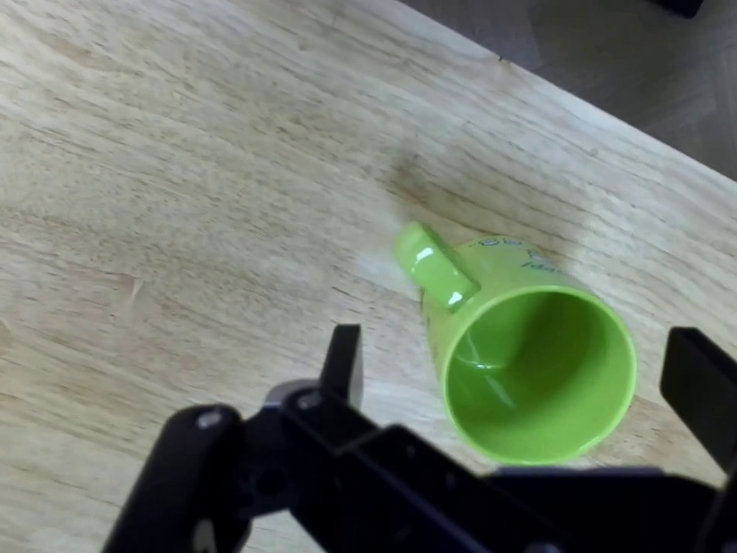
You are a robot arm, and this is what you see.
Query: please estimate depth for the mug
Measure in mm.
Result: About 259 mm.
